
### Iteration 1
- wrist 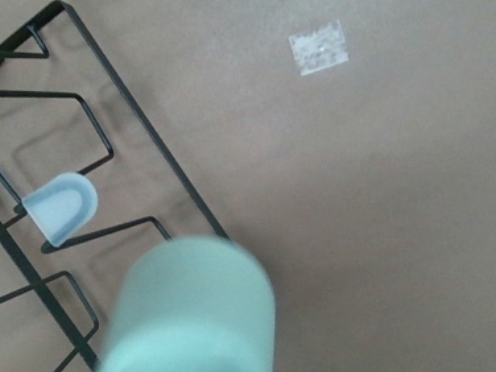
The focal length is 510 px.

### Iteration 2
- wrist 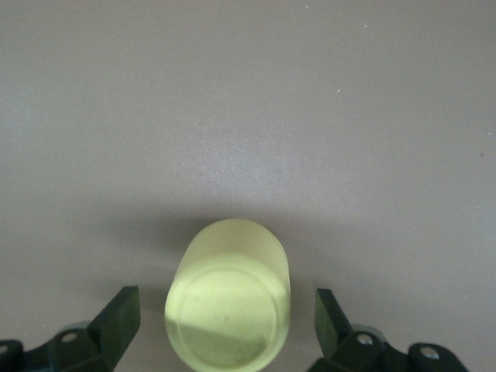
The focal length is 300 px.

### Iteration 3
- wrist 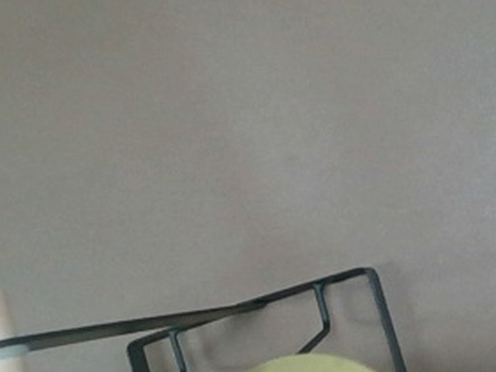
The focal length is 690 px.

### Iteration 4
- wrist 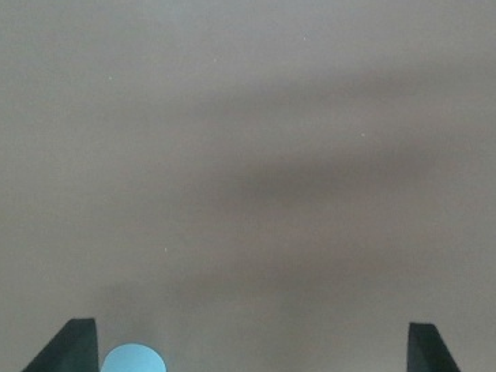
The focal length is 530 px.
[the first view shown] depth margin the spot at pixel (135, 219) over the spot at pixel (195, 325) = 15.9 cm
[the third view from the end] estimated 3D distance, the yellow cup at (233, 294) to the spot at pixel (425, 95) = 19.7 cm
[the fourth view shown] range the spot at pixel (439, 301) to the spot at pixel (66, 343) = 54.3 cm
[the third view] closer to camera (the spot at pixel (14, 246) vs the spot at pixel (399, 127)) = the spot at pixel (399, 127)
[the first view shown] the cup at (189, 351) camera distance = 16.3 cm
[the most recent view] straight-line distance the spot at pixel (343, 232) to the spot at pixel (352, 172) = 7.1 cm
